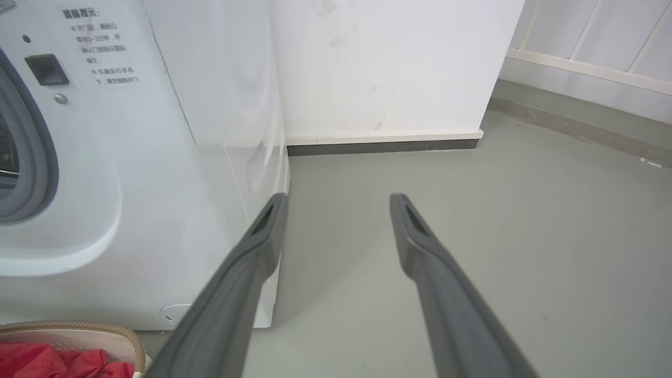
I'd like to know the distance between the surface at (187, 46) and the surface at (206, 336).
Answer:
22.8 cm.
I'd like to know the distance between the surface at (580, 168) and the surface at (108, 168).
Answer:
121.4 cm.
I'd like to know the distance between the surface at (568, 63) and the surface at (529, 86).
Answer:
17.9 cm.
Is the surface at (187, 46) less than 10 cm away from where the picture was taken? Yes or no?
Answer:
No.
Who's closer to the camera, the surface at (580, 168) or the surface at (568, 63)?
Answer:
The surface at (580, 168).
